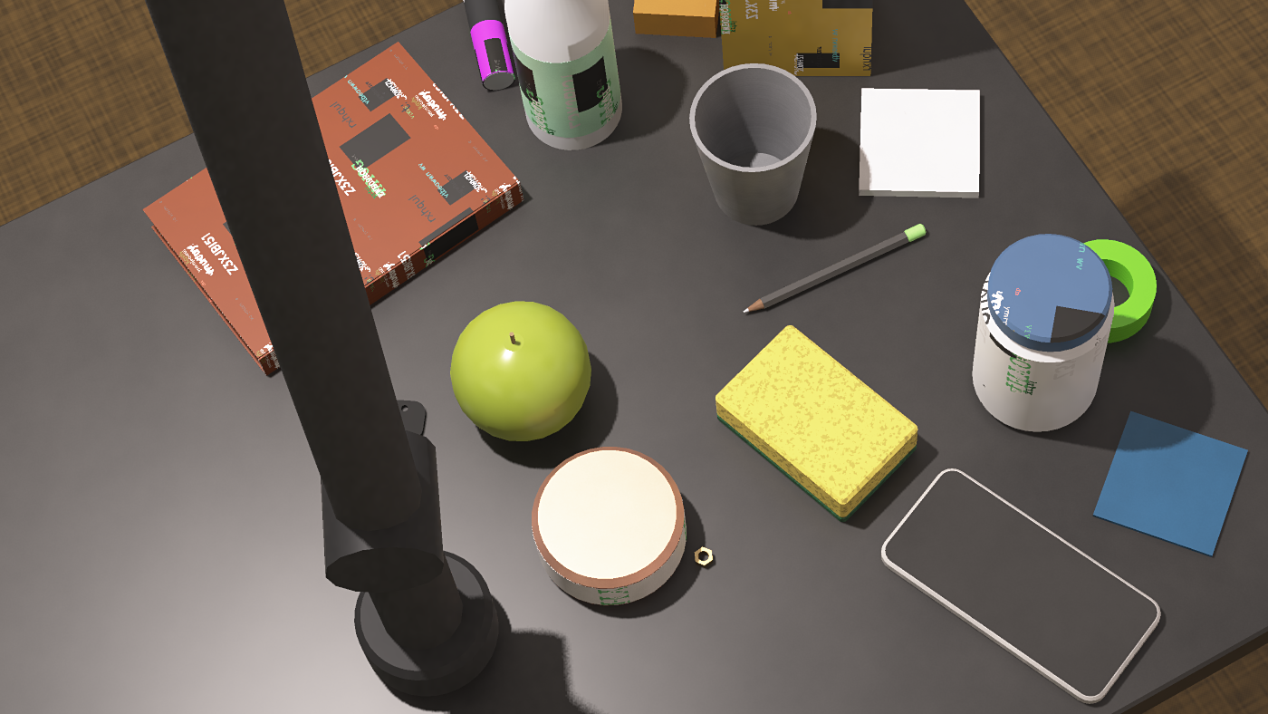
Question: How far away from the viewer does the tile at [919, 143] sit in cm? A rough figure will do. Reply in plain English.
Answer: Around 151 centimeters.

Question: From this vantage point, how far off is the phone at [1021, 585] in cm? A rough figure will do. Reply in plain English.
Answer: Approximately 138 centimeters.

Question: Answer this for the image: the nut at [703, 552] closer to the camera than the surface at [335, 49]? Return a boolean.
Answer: True

